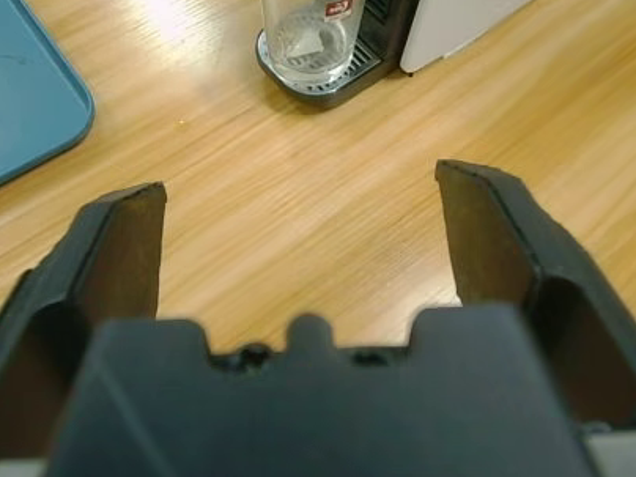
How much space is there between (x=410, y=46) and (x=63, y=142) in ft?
0.863

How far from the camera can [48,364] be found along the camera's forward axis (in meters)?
0.074

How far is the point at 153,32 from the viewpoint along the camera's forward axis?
382 millimetres

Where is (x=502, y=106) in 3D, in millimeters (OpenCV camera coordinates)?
(149, -107, 381)

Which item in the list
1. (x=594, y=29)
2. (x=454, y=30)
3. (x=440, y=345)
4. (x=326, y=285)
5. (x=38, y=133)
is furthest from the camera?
(x=594, y=29)

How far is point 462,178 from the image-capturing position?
0.358ft

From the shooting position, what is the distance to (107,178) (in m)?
0.328

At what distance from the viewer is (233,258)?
313 mm

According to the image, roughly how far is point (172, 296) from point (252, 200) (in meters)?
0.086

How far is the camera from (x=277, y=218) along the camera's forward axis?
12.90 inches

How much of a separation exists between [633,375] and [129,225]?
9.2 centimetres

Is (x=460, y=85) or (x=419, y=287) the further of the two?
(x=460, y=85)

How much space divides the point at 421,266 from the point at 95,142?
25.3 centimetres

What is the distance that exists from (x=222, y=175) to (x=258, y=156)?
0.101ft

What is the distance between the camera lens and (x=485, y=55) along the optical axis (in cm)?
40.0

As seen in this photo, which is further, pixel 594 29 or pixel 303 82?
pixel 594 29

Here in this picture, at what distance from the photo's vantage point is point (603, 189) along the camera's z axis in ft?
1.170

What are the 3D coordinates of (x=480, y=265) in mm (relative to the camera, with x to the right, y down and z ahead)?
(34, 6, 100)

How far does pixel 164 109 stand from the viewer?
0.354m

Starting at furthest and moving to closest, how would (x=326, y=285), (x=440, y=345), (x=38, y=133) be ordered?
1. (x=38, y=133)
2. (x=326, y=285)
3. (x=440, y=345)

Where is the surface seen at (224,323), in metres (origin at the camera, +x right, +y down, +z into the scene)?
(-0.060, 0.054, 0.297)

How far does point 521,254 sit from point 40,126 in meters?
0.362

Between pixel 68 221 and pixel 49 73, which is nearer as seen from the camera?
pixel 68 221
